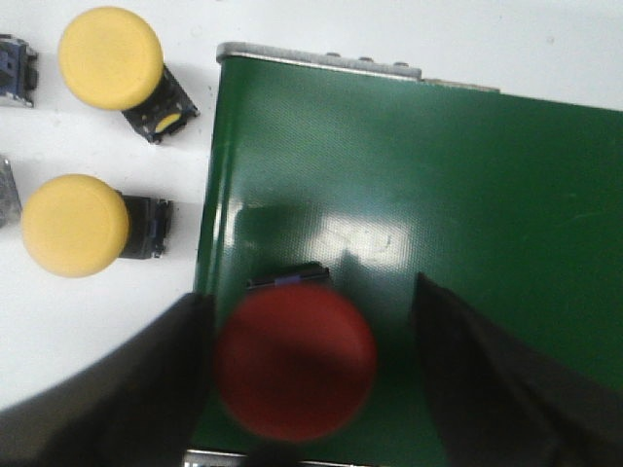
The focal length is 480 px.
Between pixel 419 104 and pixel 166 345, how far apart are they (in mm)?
139

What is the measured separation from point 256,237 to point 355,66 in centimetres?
7.8

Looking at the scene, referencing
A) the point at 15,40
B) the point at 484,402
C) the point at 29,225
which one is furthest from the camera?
the point at 15,40

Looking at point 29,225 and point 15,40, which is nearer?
point 29,225

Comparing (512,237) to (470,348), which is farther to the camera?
(512,237)

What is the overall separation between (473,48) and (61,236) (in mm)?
225

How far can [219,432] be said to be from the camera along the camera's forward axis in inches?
7.22

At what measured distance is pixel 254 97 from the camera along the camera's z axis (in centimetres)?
18.7

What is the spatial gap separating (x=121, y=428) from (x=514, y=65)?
0.866ft

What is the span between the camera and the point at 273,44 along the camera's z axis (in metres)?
0.258

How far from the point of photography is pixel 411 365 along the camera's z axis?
7.42 inches

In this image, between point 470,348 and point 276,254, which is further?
point 276,254

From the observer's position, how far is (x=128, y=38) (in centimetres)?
17.9

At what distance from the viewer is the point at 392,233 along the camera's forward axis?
7.47 inches

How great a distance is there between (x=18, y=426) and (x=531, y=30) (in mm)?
290

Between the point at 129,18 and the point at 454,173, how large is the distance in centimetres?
13.7

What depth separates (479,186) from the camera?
0.192 metres

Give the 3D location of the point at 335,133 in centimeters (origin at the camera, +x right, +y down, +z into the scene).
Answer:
(0.9, -3.1, 18.9)

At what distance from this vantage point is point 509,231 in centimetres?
19.2

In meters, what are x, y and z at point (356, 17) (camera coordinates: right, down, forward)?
(0.024, -0.106, 0.261)

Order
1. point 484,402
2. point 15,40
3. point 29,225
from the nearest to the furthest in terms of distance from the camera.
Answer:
point 484,402 < point 29,225 < point 15,40

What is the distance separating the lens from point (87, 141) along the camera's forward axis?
9.96 inches

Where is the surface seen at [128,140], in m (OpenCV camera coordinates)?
(-0.097, -0.038, 0.254)
